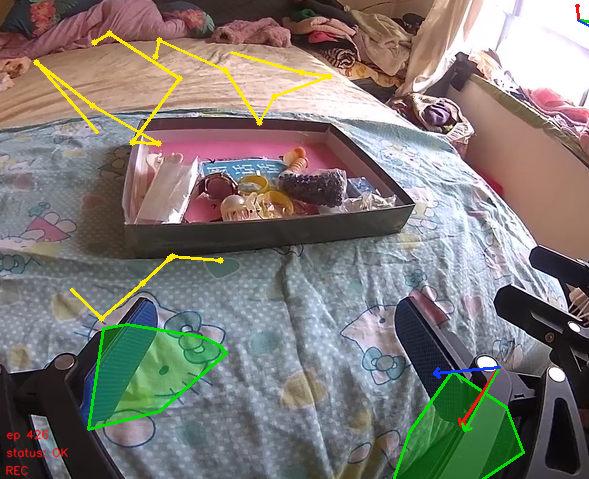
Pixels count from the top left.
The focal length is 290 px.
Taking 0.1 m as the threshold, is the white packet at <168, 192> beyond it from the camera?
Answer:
Yes.
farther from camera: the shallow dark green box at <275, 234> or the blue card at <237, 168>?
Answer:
The blue card.
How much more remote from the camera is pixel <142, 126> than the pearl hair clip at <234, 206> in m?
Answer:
0.092 m more distance.
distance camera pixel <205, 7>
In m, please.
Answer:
1.394 m.
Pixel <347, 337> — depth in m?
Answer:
0.226 m from the camera.
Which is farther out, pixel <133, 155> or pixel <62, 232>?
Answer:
Farther: pixel <133, 155>
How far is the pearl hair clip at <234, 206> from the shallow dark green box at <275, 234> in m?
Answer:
Around 0.043 m.
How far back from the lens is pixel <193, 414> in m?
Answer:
Pixel <193, 414> sits about 0.155 m away.
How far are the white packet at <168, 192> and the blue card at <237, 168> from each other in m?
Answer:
My estimate is 0.127 m.
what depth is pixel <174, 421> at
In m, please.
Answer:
Somewhere near 0.148 m.
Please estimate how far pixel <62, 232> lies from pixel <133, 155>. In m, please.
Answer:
They're about 0.116 m apart.
